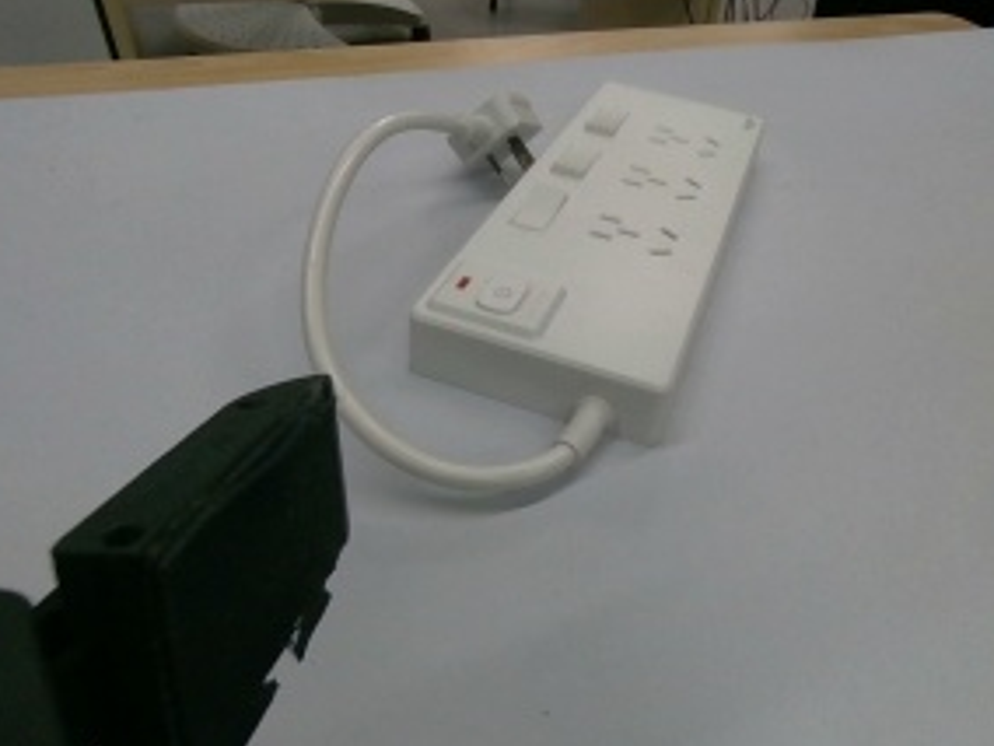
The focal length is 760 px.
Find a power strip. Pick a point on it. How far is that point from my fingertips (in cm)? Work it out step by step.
Where the fingertips would meet: pixel (657, 411), depth ~ 11.4 cm
Power strip: pixel (558, 313), depth ~ 24.5 cm
Forward = object depth - fingertip depth = 24.5 - 11.4 = 13.1 cm
Right of the fingertips ~ -2.1 cm
Down from the fingertips ~ -2.3 cm
Straight-line distance = sqrt(forward**2 + right**2 + down**2) = sqrt(13.1**2 + (-2.1)**2 + (-2.3)**2) = 13.5 cm
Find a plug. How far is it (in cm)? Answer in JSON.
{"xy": [495, 131], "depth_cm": 32.4}
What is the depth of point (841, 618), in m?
0.20
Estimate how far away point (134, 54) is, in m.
1.25
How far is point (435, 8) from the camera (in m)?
2.17
